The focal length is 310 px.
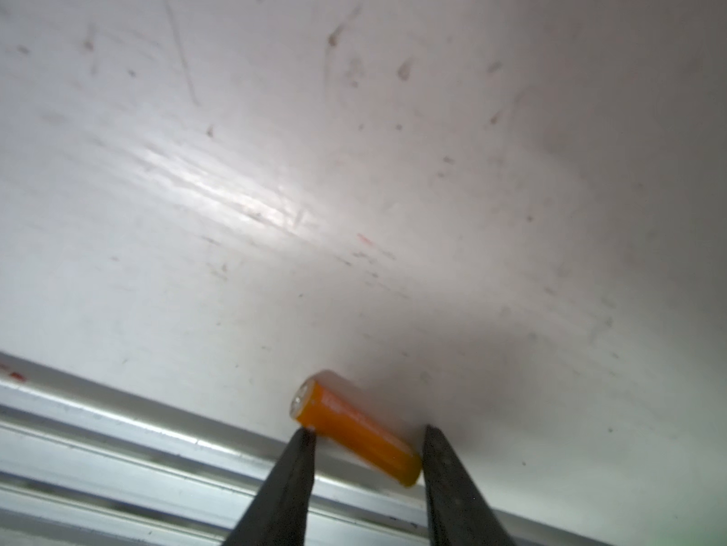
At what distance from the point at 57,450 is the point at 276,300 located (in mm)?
88

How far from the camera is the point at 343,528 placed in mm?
115

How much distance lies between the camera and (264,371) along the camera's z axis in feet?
0.278

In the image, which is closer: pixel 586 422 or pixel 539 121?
pixel 539 121

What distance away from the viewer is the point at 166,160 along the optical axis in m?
0.062

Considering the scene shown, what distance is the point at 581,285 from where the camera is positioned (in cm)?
7.4

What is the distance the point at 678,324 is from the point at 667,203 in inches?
1.32

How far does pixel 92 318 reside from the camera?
0.077 metres

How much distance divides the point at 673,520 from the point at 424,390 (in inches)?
4.63

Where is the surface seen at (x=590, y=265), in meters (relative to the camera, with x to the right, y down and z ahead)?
(0.054, -0.002, 0.072)

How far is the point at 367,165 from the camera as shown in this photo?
0.206 feet

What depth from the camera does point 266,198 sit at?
0.214ft

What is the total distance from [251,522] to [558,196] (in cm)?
8.9

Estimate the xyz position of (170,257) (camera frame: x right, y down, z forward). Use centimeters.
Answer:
(-4.4, -0.3, 7.0)

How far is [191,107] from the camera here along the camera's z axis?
0.058m

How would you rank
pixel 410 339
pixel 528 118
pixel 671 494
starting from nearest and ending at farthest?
pixel 528 118
pixel 410 339
pixel 671 494

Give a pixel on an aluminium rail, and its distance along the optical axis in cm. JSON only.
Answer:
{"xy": [74, 426], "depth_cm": 9.4}
